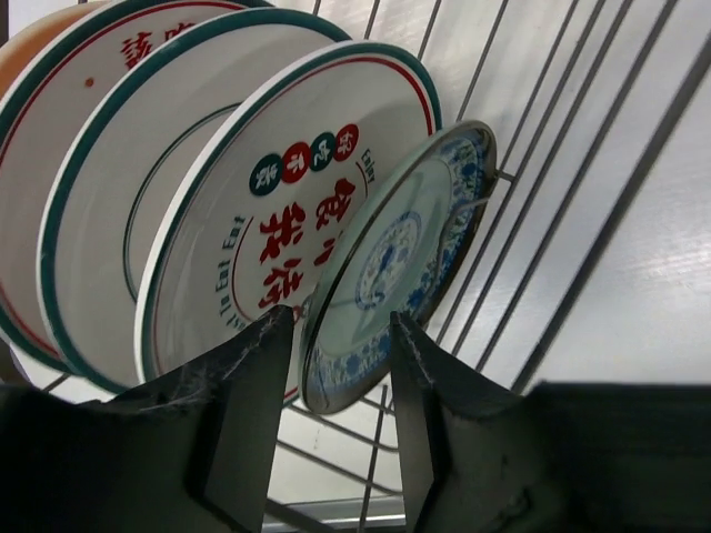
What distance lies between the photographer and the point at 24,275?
154 millimetres

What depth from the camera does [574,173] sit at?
0.240m

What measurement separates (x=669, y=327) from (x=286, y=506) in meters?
0.327

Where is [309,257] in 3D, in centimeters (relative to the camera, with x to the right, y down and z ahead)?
(-2.0, -0.6, 18.7)

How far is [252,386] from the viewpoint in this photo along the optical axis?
0.319 ft

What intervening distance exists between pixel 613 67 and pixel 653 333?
0.154m

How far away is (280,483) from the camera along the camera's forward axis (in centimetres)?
37.3

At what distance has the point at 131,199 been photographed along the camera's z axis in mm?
151

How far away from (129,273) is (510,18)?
218 mm

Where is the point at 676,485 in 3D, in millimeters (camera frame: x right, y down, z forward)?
(22, 15, 30)

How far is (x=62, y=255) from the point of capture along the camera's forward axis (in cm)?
13.5

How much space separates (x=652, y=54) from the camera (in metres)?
0.214

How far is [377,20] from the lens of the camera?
0.236 meters

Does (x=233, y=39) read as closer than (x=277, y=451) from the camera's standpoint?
Yes

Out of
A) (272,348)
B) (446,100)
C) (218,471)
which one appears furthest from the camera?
(446,100)

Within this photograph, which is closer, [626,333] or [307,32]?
[307,32]

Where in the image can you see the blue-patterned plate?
(389, 255)

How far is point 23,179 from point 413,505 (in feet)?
0.537
